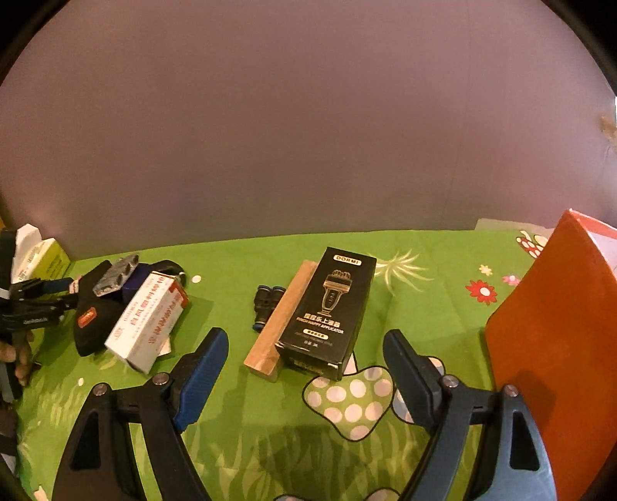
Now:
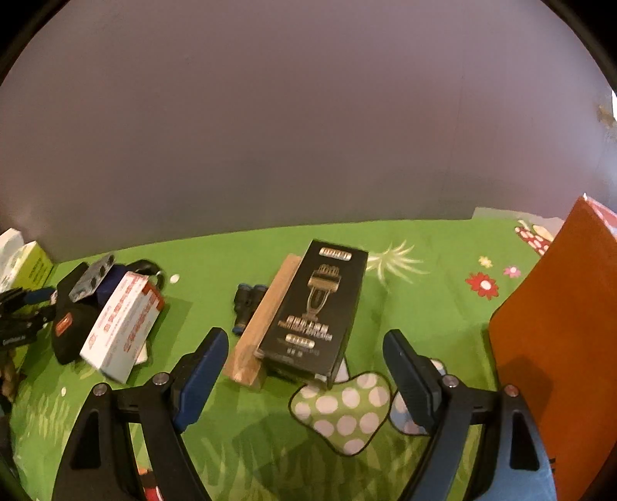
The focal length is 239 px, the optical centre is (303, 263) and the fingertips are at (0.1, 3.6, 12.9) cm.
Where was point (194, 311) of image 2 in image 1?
[215, 310]
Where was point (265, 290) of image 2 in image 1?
[283, 291]
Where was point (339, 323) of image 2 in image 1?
[349, 321]
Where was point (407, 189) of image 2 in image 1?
[413, 202]
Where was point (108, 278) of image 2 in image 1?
[133, 276]
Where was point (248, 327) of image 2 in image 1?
[268, 323]
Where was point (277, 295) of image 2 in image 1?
[295, 294]
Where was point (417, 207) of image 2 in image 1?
[421, 218]
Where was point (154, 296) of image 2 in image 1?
[179, 295]
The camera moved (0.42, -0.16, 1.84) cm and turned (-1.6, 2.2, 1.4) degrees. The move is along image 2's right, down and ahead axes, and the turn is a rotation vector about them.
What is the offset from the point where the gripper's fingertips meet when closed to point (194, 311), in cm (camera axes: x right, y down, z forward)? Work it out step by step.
Same point in image 1: (215, 310)
Lens distortion: too large to triangulate
Estimated depth ≈ 16.2 cm
Right of the camera ≈ -8.2 cm
Down from the camera ≈ 3.6 cm
Offset = (right, down, depth) − fingertips = (-8.2, 3.6, 16.2) − (0.1, 3.6, 12.9) = (-8.3, 0.0, 3.3) cm
If I closed now, would that point be between the fingertips? no
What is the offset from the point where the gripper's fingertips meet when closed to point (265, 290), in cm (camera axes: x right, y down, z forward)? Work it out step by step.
Same point in image 1: (283, 291)
Lens distortion: small
Without the rotation = (283, 291) rotated by (1.6, -2.2, -1.4) degrees = (274, 285)
Parallax in x = 274 − 265 = 9 px, too small to triangulate
Estimated depth ≈ 16.2 cm
Right of the camera = (x − centre x) × depth / focal length = (265 − 303) × 16.2 / 239 = -2.6 cm
Down from the camera = (y − centre y) × depth / focal length = (290 − 263) × 16.2 / 239 = 1.8 cm
Offset = (right, down, depth) − fingertips = (-2.6, 1.8, 16.2) − (0.1, 3.6, 12.9) = (-2.7, -1.8, 3.3) cm
If I closed now, would that point be between the fingertips? no
